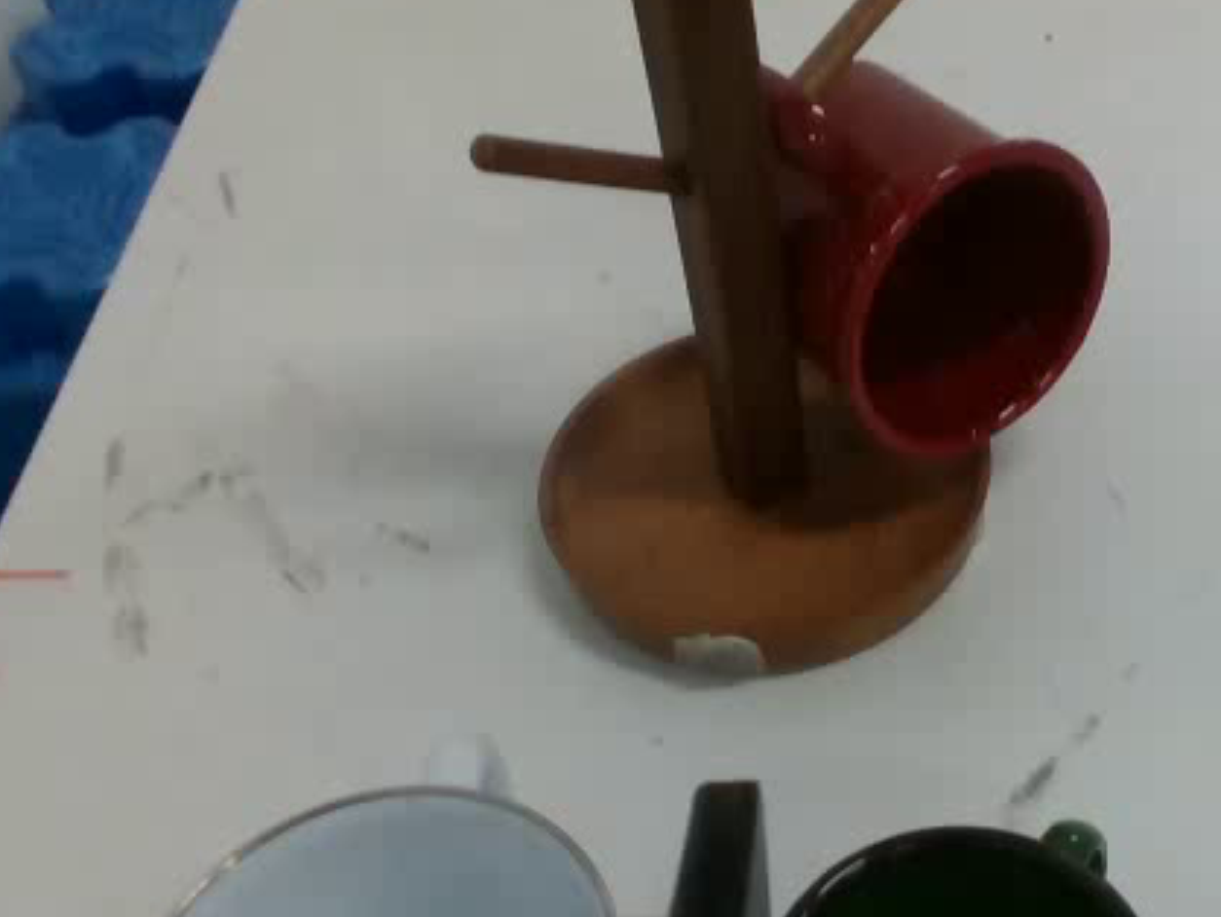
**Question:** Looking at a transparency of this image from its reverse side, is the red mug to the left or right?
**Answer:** left

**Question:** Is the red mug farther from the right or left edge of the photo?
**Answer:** left

